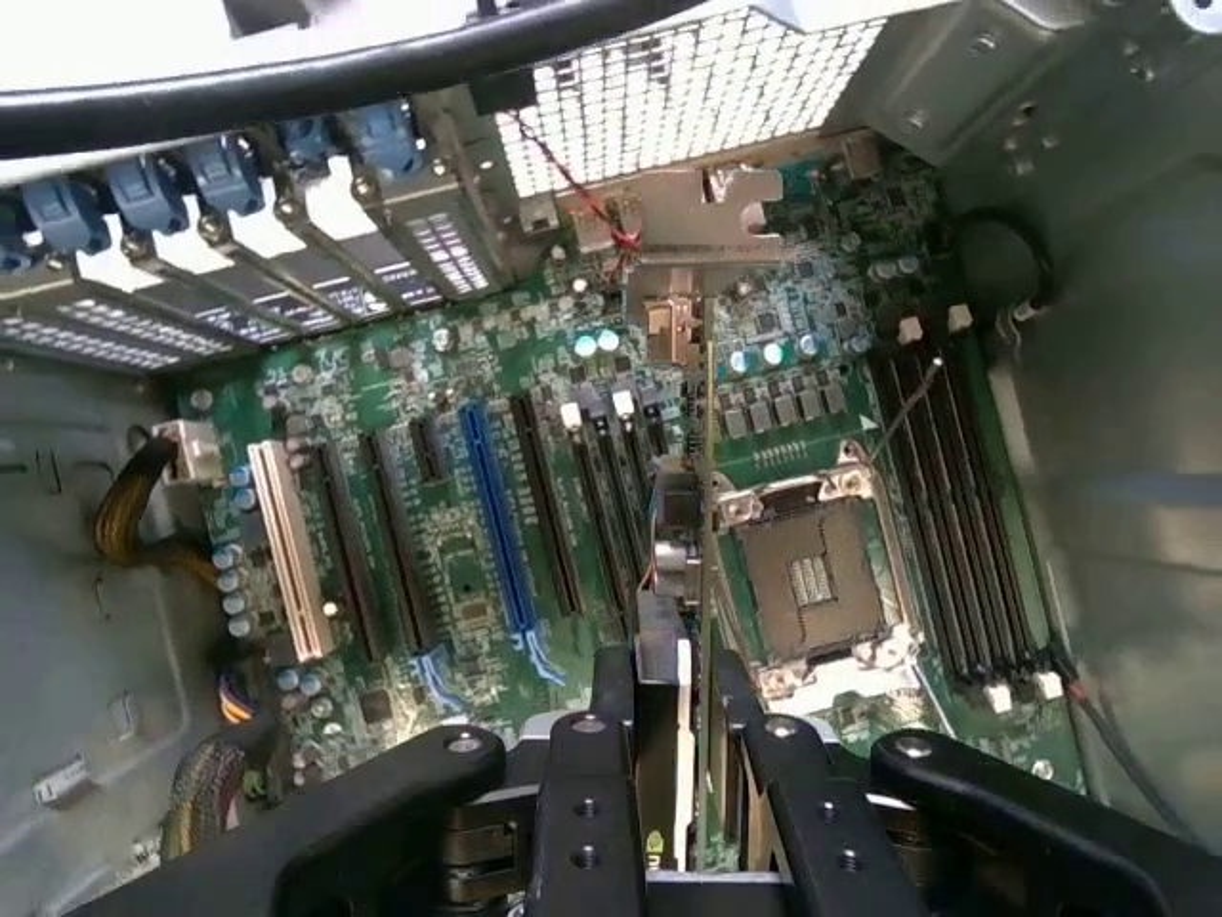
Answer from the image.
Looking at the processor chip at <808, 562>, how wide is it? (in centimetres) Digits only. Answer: 4.8
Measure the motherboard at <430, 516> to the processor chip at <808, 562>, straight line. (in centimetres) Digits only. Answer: 15.3
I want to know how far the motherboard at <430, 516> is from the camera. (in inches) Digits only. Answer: 11.9
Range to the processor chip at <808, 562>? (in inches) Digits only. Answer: 11.9
